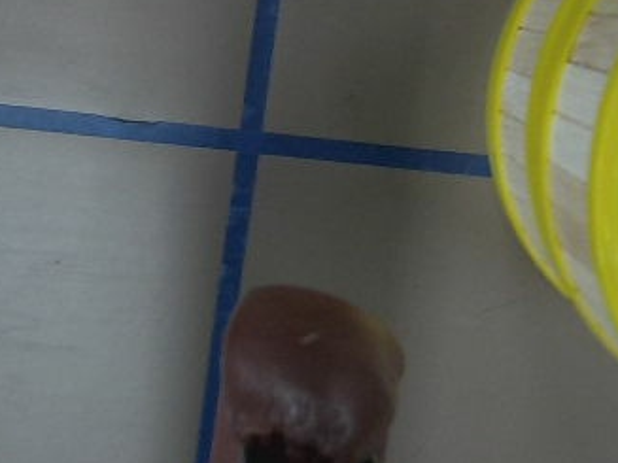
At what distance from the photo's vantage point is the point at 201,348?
0.412 m

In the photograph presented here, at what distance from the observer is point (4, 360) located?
1.326ft

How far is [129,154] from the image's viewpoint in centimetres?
38.2

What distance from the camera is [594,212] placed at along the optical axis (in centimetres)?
28.7

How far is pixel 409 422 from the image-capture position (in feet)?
1.419

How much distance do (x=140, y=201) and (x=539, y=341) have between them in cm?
19.8

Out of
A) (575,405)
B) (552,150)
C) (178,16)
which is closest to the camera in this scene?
(552,150)

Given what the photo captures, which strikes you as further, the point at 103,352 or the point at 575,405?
the point at 575,405

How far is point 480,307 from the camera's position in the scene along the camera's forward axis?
1.376 feet

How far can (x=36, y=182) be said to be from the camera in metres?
0.381

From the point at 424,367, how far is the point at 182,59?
183 mm

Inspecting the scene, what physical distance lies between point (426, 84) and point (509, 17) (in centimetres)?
4.5

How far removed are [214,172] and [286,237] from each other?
0.044m

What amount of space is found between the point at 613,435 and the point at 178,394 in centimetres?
21.1

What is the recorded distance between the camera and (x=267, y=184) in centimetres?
39.2

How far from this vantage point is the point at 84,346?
0.406 meters

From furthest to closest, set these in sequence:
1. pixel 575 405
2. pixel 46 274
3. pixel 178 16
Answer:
pixel 575 405 → pixel 46 274 → pixel 178 16

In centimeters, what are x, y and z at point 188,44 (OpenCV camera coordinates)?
(-5.2, -8.1, 37.0)

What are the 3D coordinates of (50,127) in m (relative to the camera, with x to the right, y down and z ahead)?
(-0.114, -0.045, 0.374)

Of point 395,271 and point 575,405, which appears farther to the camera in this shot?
point 575,405

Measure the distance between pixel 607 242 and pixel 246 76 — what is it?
16.6cm

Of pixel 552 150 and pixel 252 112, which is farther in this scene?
pixel 252 112

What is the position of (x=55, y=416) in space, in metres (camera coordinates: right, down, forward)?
(-0.120, 0.088, 0.415)
